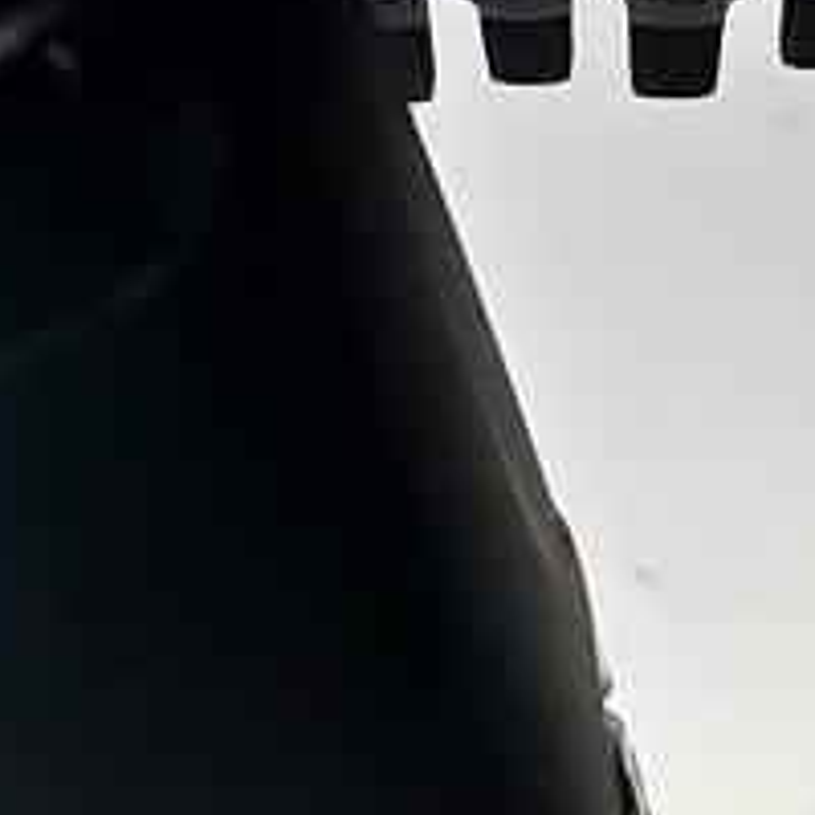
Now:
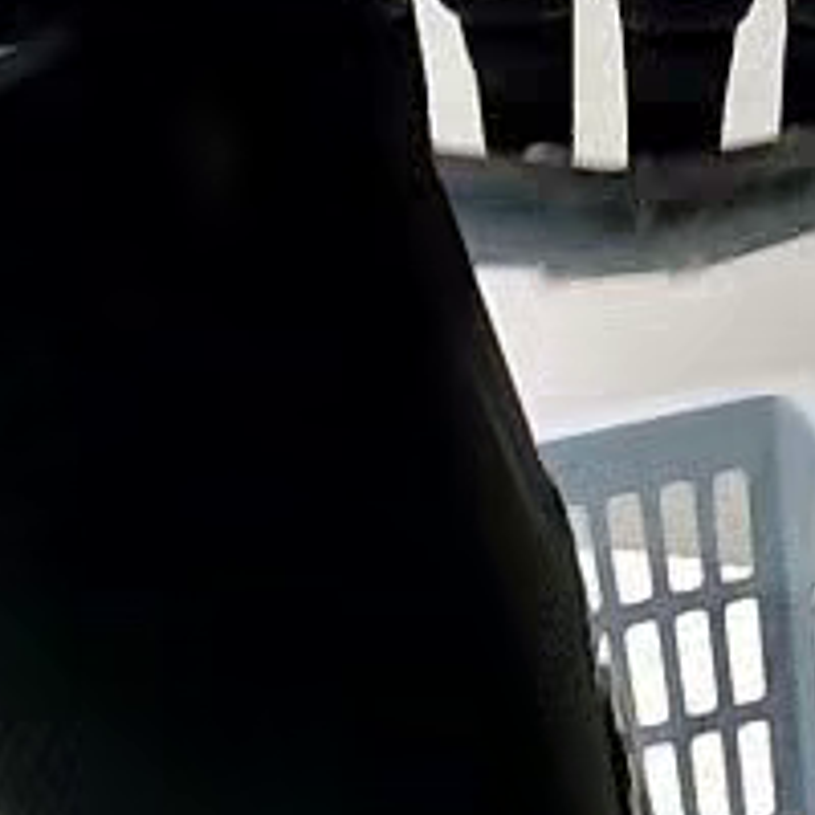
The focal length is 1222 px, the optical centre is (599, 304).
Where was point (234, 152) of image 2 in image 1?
on the gripper
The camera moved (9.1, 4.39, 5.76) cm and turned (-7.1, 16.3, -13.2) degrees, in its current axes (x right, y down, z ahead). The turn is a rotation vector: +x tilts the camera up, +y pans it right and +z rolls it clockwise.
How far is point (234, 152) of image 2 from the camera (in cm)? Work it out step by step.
Match in image 1: it moves with the camera, so can't triangulate
Estimated depth ~ 5.7 cm
